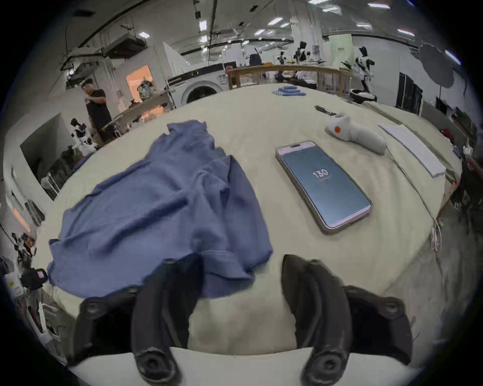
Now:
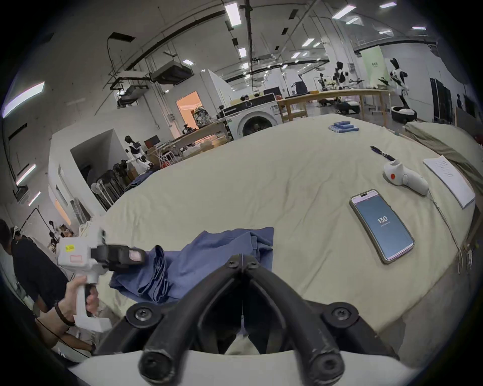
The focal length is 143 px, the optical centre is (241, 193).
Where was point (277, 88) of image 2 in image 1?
[233, 62]
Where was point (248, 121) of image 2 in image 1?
[193, 90]
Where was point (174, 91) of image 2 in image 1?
[125, 65]
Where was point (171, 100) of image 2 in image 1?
[121, 75]
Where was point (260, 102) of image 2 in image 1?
[207, 71]
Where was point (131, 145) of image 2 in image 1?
[77, 129]
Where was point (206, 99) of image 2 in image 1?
[158, 73]
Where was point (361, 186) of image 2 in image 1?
[294, 139]
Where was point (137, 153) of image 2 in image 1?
[83, 136]
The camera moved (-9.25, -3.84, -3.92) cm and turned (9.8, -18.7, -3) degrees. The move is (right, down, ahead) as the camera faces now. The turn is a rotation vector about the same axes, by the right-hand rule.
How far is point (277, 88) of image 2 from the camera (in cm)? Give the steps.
Match in image 1: (233, 62)
Lens distortion: too large to triangulate
Depth ≈ 638.1 cm
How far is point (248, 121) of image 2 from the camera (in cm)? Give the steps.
Match in image 1: (193, 90)
Lens distortion: too large to triangulate
Depth ≈ 147.2 cm
